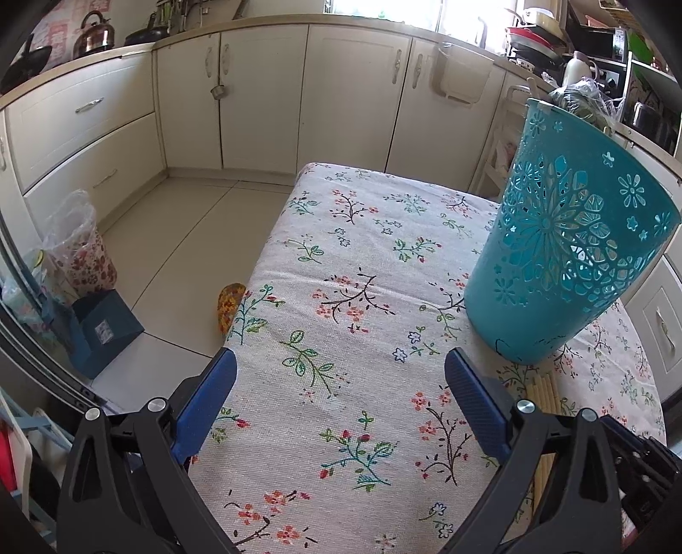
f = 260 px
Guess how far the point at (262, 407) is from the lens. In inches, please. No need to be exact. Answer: 5 in from the camera.
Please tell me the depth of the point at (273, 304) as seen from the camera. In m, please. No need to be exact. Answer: 0.17 m or so.
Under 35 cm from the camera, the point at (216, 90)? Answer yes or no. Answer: No.
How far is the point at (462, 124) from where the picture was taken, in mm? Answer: Maybe 798 mm.
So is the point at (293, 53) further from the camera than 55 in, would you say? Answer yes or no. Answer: No.
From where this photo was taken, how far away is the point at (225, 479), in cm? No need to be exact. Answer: Its depth is about 9 cm.
